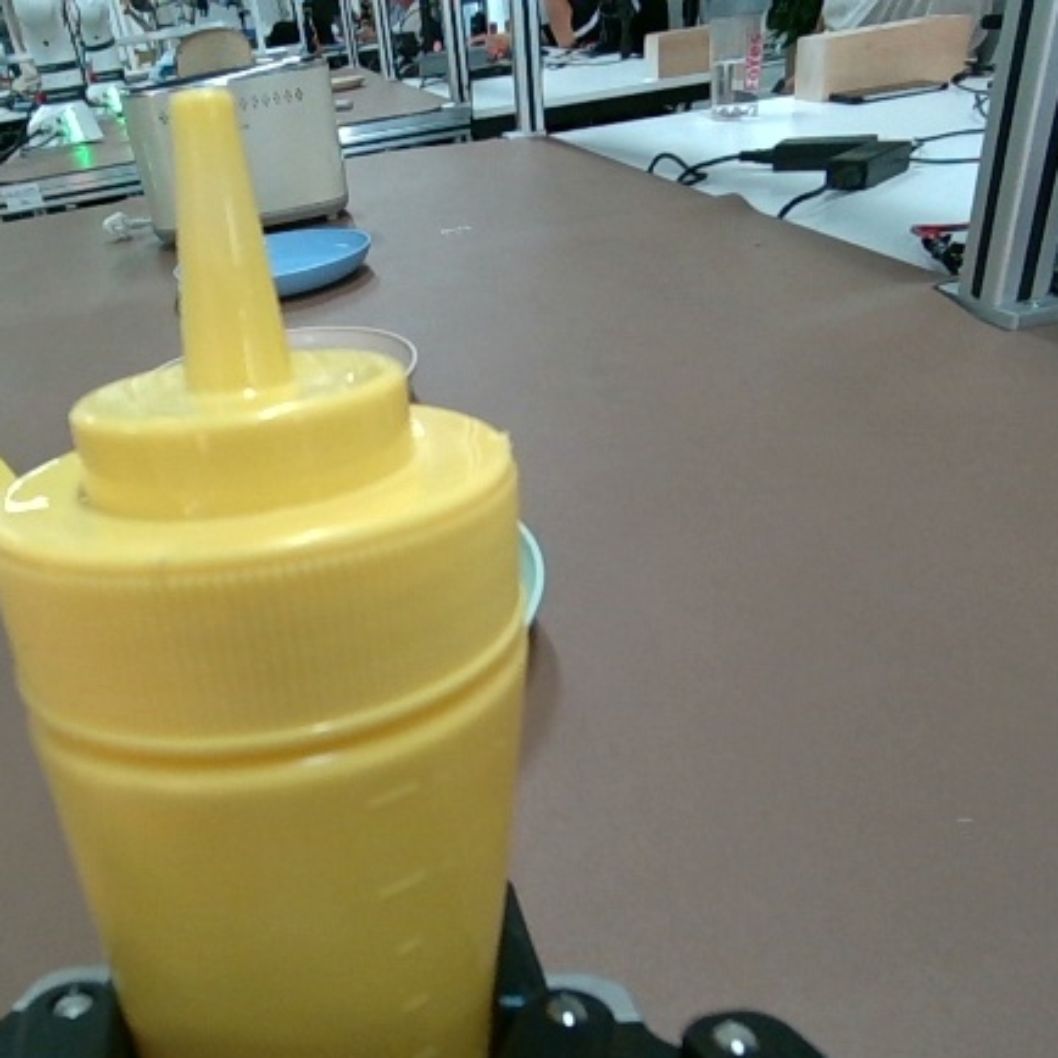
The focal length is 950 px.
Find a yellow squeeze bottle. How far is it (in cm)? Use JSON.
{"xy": [259, 583], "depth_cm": 7.8}
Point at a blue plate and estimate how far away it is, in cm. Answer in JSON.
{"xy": [308, 257], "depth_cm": 93.1}
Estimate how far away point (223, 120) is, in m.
0.086
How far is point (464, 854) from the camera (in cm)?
10.0
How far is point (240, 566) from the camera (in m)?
0.077
